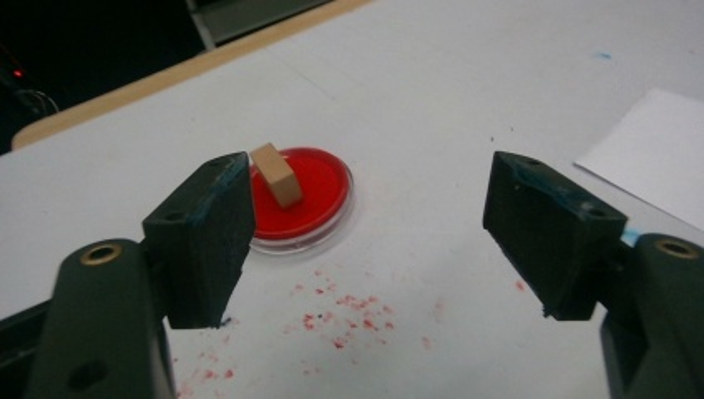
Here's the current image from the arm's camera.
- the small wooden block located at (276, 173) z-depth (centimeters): 19.9
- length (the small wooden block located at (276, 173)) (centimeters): 4.0
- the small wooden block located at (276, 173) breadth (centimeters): 1.7
